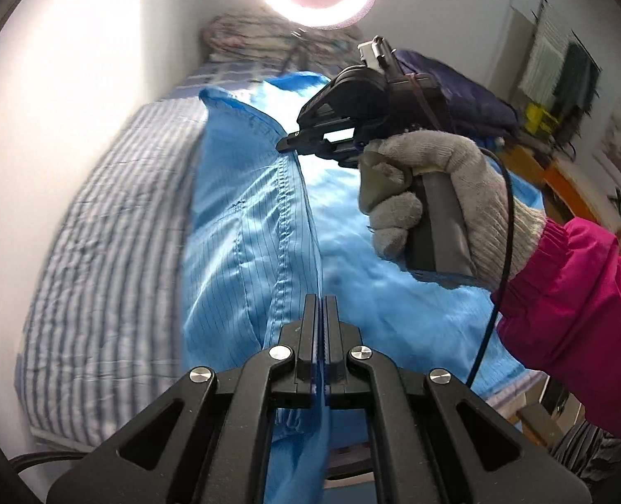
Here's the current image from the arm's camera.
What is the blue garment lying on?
It is lying on the bed with the striped cover.
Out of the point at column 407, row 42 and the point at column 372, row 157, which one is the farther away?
The point at column 407, row 42.
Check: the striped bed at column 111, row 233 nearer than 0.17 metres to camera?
No.
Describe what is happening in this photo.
A gloved hand is using a black hand-held gripper to hold up part of a blue garment over a bed with a striped cover. Black jaws in the foreground are also at the garment's edge. Folded bedding lies at the far end of the bed, and the room around it looks a bit cluttered.
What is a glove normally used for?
Covering and protecting a hand.
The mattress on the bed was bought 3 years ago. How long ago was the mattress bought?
3 years ago.
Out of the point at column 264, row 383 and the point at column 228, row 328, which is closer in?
The point at column 264, row 383.
